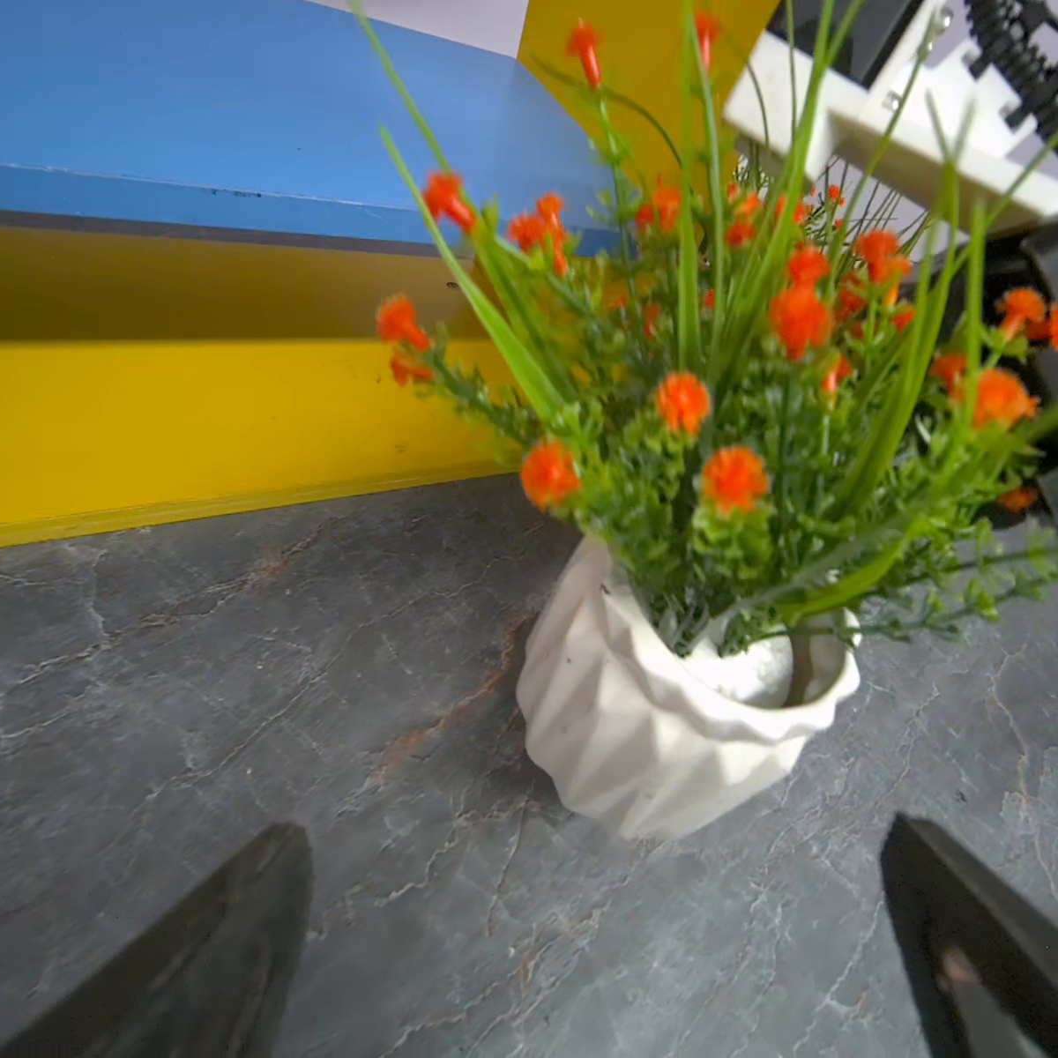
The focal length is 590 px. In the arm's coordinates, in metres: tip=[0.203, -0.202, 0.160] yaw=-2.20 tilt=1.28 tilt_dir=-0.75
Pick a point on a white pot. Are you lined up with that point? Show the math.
White pot: at (646, 726)
Where the gripper would land if lowered straight down: (424, 1009)
Offset right in the image ~ 0.031 m
Offset up in the image ~ 0.045 m
Image right, in the arm's axes = (cos(yaw), sin(yaw)) = (cos(-2.20), sin(-2.20)) = (-0.589, -0.808)
Image up, in the arm's axes = (-sin(yaw), cos(yaw)) = (0.808, -0.589)
Move = offset right * image right + offset up * image up = 0.031 * (-0.589, -0.808) + 0.045 * (0.808, -0.589) = (0.018, -0.052) m
Target = tip + move = (0.203, -0.202) + (0.018, -0.052) = (0.221, -0.254) m
Distance to move = sqrt(0.018**2 + (-0.052)**2) = 0.055 m
Lined up (within 0.02 m)? 0.055 >= 0.02, so no
